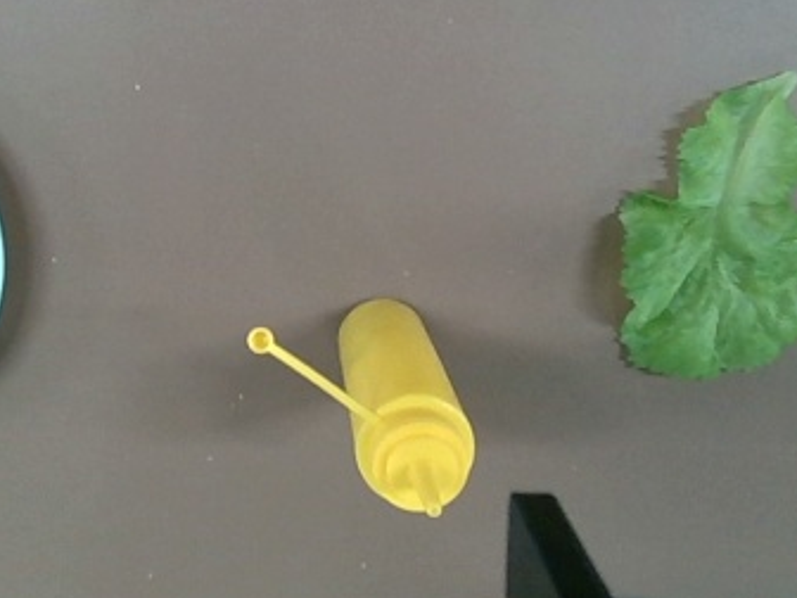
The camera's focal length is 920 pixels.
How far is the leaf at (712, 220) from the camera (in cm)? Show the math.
Real span ≈ 13.6 cm
Edge pixels: (692, 130), (746, 368)
Span in pixels = sqrt((746 - 692)^2 + (368 - 130)^2) = 244 px
Depth = focal length * real span / span in pixels = 920 * 13.6 / 244 = 51.3 cm
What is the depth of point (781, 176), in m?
0.465
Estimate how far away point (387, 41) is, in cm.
47.4
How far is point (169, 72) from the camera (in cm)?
47.4
